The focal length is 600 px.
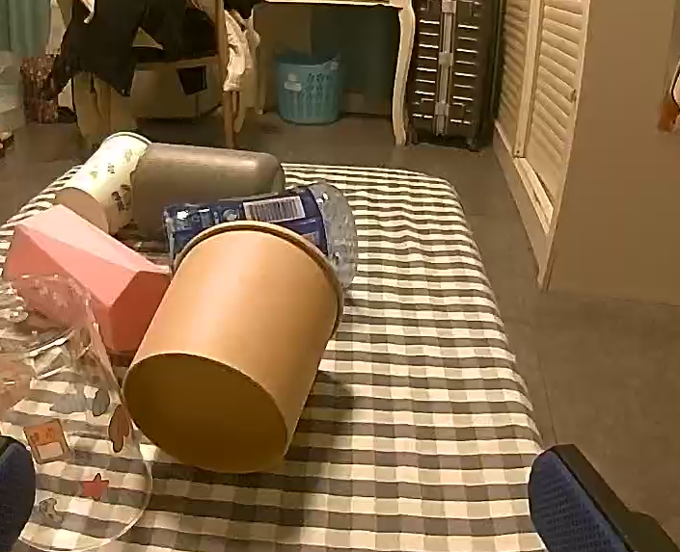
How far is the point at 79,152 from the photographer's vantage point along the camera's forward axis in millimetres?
2227

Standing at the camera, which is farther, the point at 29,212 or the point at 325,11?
the point at 325,11

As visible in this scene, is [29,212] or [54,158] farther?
[54,158]

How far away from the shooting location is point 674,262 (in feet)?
4.393

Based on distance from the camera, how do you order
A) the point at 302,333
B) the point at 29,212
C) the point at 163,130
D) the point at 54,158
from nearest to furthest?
1. the point at 302,333
2. the point at 29,212
3. the point at 54,158
4. the point at 163,130

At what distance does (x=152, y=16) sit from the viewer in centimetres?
154.2

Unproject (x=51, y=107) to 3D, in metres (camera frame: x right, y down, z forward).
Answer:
(-1.395, -0.831, 2.579)

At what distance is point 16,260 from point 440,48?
2.194 m

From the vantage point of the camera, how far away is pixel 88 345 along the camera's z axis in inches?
7.49

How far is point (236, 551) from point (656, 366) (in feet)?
4.045

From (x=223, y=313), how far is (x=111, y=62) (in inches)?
67.94

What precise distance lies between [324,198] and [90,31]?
1678 mm

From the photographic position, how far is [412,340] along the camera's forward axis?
1.139ft

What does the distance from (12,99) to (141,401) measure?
280.9cm

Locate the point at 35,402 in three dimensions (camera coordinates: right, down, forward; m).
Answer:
(-0.101, 0.043, 0.177)

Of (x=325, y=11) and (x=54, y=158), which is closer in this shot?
(x=54, y=158)

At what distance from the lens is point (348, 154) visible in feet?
7.556

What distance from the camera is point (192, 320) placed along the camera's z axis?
9.04 inches

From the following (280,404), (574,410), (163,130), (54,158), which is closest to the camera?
(280,404)

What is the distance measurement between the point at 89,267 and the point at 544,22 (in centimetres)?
186.6

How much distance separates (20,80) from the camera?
2.514 m

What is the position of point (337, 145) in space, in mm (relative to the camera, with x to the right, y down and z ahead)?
(-8, -527, 2377)

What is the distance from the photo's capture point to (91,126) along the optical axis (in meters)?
2.024
